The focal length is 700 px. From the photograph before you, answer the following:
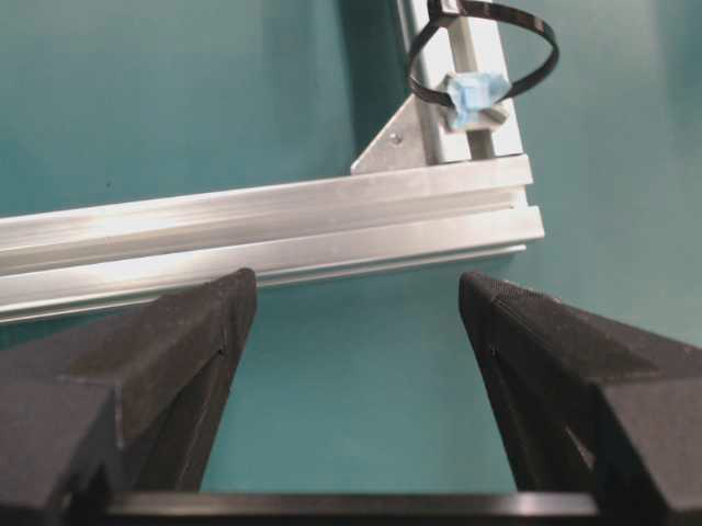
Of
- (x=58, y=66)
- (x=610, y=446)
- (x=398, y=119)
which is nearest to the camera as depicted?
(x=610, y=446)

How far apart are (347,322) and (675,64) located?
0.172 meters

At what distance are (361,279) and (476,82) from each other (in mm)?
79

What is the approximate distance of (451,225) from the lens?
0.231 m

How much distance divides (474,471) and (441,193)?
9.7 cm

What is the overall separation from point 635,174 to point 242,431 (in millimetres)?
178

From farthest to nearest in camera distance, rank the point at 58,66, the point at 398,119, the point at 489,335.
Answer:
the point at 58,66 → the point at 398,119 → the point at 489,335

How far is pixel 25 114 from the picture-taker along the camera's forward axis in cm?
25.8

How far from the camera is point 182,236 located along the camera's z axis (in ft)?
0.740

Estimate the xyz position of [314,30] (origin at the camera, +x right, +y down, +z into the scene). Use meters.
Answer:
(-0.010, -0.090, 0.274)

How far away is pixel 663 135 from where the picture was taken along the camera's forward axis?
0.276 m

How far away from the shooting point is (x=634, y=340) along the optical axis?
11.0 cm

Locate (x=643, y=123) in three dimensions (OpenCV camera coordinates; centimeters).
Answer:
(12.1, -5.4, 27.7)

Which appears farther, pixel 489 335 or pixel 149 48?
pixel 149 48

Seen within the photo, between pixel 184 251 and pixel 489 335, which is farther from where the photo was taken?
pixel 184 251

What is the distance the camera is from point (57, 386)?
87 millimetres

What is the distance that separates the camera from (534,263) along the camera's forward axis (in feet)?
0.855

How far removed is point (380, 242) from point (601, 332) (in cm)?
12.0

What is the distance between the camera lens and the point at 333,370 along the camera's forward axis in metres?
0.246

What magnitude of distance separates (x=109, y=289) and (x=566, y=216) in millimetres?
168

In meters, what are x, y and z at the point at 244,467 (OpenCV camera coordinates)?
(-0.032, 0.071, 0.236)

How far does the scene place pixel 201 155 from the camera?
0.259 meters

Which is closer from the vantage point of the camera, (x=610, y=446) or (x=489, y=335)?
(x=610, y=446)
